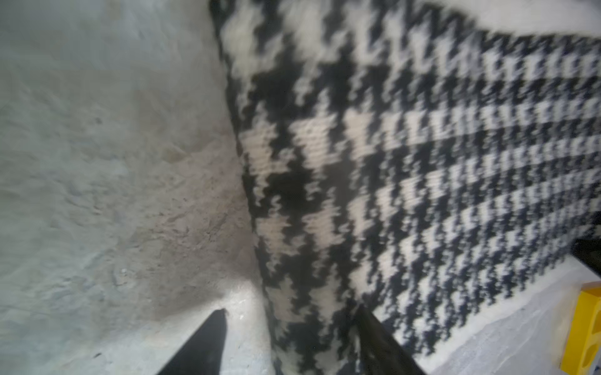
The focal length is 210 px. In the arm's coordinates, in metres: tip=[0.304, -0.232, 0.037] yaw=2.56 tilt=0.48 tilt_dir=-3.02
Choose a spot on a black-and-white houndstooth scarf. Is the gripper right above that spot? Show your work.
Black-and-white houndstooth scarf: at (418, 128)
Spot straight below the gripper: (293, 312)
Gap right in the picture: about 0.059 m
Gap up in the picture: about 0.077 m
Picture right, in the arm's axes = (cos(yaw), sin(yaw)) = (cos(2.56), sin(2.56)) = (-0.836, 0.549)
Picture up, in the arm's axes = (-sin(yaw), cos(yaw)) = (-0.549, -0.836)
Move = gap right * picture right + gap up * picture up = 0.059 * (-0.836, 0.549) + 0.077 * (-0.549, -0.836) = (-0.092, -0.032) m
Target = tip + move = (0.304, -0.232) + (-0.092, -0.032) = (0.212, -0.264) m
Distance to move = sqrt((-0.092)^2 + (-0.032)^2) = 0.097 m
Lined up (within 0.02 m)? 0.097 >= 0.02, so no
